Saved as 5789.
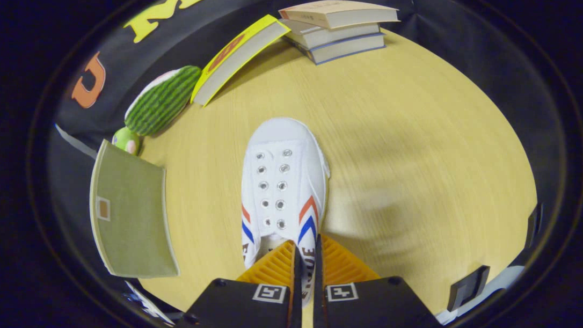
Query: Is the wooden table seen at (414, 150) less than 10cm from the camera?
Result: No.
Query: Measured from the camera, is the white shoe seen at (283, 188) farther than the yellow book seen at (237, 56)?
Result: No.
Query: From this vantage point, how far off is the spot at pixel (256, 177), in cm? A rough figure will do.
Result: 16cm.
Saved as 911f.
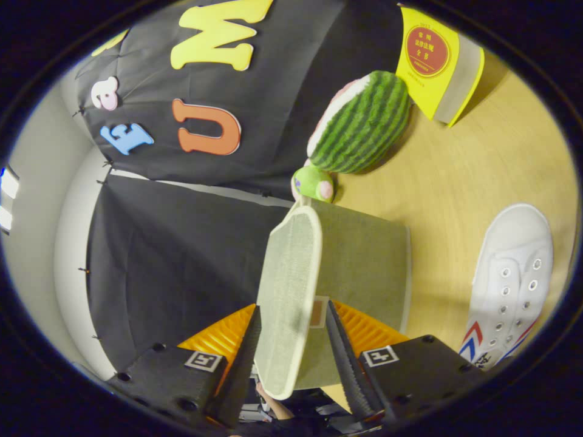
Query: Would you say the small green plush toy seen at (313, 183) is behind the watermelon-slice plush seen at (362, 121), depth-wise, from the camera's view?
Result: Yes.
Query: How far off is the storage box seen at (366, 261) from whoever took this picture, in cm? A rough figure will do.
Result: 20cm.
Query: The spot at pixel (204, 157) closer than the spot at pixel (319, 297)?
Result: No.
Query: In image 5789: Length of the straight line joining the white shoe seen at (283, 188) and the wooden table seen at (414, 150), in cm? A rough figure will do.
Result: 15cm.
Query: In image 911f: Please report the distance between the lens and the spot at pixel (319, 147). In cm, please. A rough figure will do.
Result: 35cm.
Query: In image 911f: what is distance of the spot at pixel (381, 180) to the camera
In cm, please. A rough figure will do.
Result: 38cm.
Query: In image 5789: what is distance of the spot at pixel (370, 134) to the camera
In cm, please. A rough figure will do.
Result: 19cm.
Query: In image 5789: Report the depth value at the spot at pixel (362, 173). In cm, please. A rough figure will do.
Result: 17cm.
